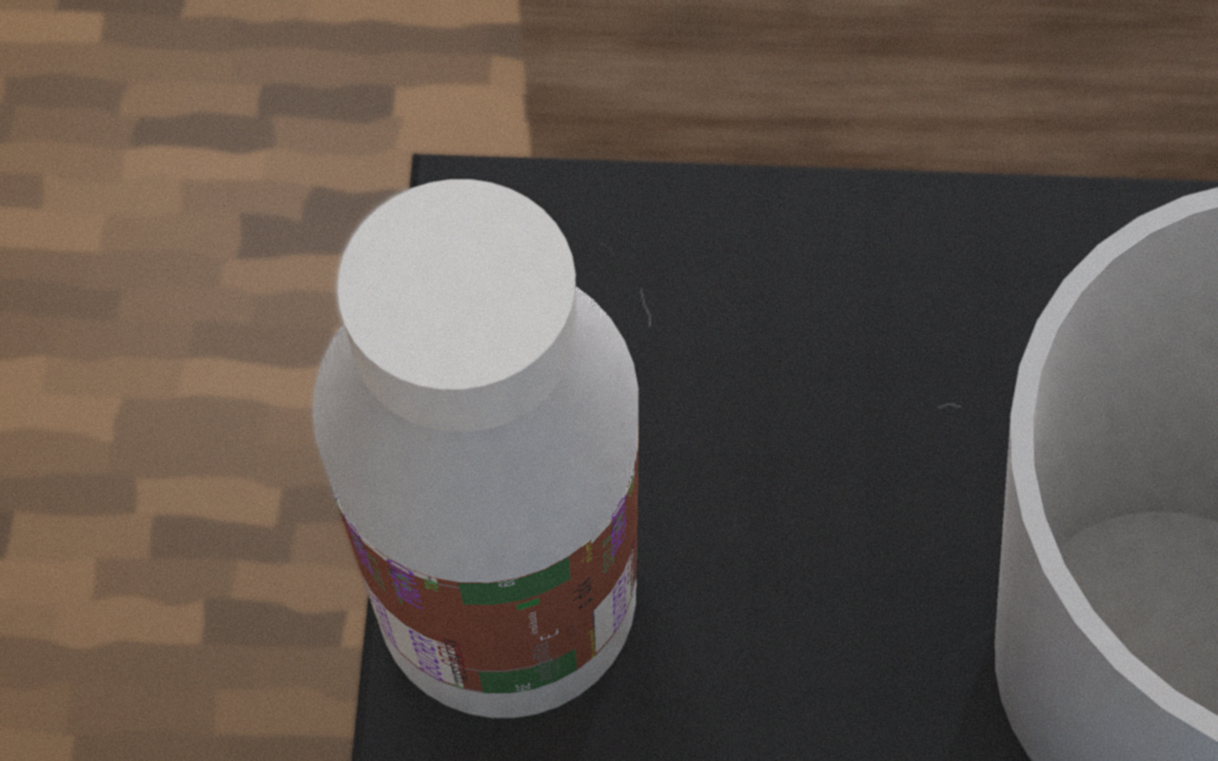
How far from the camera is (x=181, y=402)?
4.204 feet

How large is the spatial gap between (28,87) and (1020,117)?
0.79 meters

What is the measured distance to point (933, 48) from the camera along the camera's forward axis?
803 millimetres

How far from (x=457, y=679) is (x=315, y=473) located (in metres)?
0.94

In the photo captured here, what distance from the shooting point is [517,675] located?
32.8cm

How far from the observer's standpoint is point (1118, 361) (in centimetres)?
31.2

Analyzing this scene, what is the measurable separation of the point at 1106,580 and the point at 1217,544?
22mm

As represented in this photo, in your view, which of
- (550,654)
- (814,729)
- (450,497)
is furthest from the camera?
(814,729)

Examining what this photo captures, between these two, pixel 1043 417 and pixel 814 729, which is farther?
pixel 814 729

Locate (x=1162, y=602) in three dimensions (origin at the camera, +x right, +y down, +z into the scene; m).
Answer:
(0.097, 0.039, 0.354)

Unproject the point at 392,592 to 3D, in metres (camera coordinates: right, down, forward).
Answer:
(-0.033, 0.032, 0.304)

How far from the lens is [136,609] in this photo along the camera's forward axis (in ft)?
4.01

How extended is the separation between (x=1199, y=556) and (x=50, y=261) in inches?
42.65

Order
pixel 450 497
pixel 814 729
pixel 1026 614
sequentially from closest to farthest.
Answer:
pixel 450 497 → pixel 1026 614 → pixel 814 729

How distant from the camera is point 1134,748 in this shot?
28.3cm

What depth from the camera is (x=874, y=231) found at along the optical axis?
391mm

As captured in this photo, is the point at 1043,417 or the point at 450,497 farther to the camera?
the point at 1043,417

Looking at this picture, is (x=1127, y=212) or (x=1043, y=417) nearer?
(x=1043, y=417)

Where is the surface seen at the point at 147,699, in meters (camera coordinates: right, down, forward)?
(-0.274, 0.190, 1.198)

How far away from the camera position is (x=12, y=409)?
128.0cm

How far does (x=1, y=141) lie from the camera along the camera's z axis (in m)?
1.37

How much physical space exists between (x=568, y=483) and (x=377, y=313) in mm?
39
